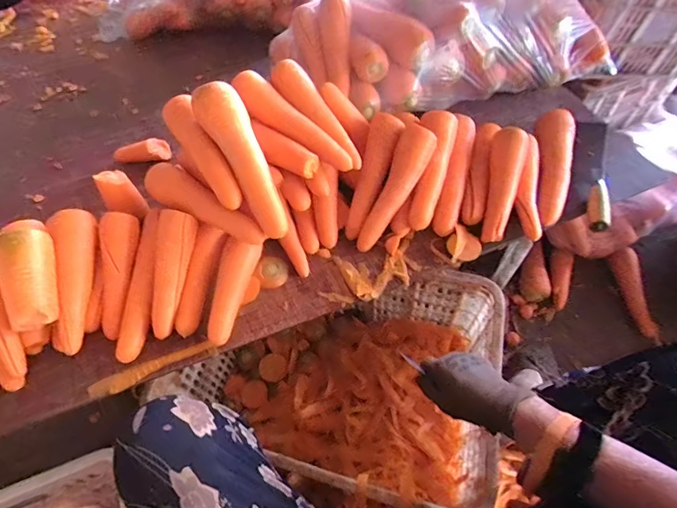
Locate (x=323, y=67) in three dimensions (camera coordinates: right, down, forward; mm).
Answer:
(-25, -312, 675)

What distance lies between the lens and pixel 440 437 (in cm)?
70.4

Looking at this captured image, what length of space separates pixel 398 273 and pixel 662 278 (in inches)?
26.47

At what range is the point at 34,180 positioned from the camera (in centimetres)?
75.2

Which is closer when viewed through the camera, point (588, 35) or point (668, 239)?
point (588, 35)

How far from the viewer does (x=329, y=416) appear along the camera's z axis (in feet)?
2.489

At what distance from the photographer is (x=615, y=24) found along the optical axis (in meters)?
0.827

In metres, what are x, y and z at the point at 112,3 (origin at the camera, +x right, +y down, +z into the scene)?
(-0.624, -0.692, 1.111)

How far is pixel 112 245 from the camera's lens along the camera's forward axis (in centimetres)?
58.5

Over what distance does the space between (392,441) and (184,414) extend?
1.313ft

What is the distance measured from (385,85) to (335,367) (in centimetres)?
54.1

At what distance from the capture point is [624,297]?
0.896 m

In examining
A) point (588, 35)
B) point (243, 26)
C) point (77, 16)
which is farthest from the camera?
point (77, 16)

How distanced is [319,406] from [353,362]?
0.351ft

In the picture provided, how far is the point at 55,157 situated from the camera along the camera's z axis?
2.566 feet

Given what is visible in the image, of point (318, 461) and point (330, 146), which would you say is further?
point (318, 461)

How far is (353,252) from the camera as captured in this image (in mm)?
645

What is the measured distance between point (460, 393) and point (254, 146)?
418mm

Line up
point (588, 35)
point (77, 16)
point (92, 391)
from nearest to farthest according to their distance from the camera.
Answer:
point (92, 391) → point (588, 35) → point (77, 16)

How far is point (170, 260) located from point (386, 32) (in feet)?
1.601

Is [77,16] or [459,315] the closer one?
[459,315]

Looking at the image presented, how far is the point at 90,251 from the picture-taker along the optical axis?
57.7 cm

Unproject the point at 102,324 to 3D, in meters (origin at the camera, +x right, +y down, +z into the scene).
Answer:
(-0.330, 0.099, 0.563)
